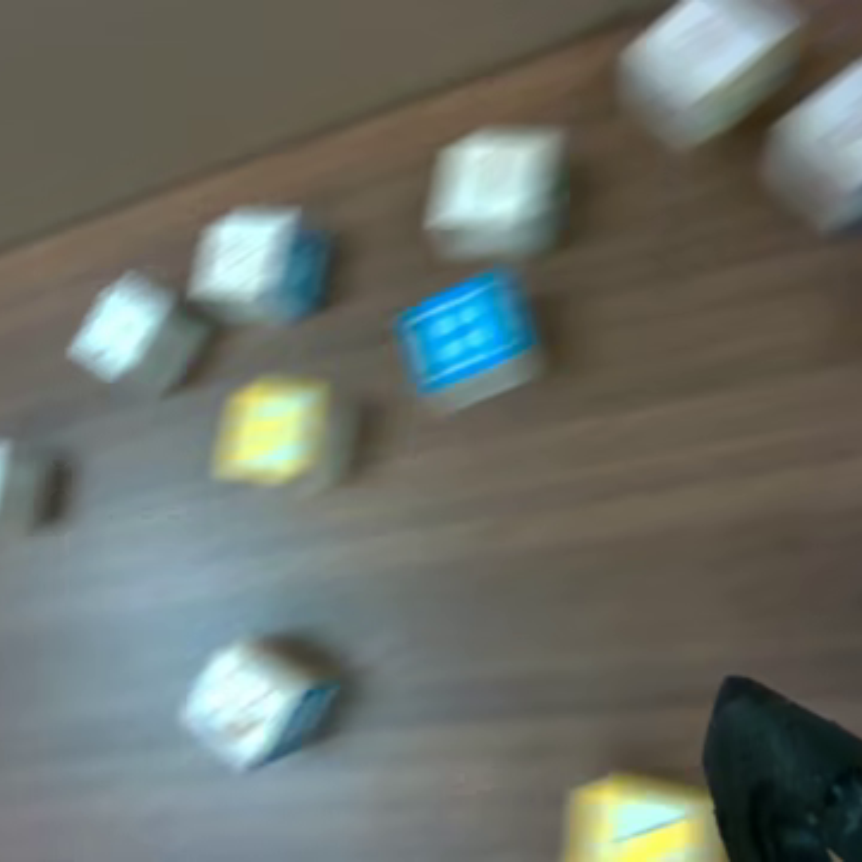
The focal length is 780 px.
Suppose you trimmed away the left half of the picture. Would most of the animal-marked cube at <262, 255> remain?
no
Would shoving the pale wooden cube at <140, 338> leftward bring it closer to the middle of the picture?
no
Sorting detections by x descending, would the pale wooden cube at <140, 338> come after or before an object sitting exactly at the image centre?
after
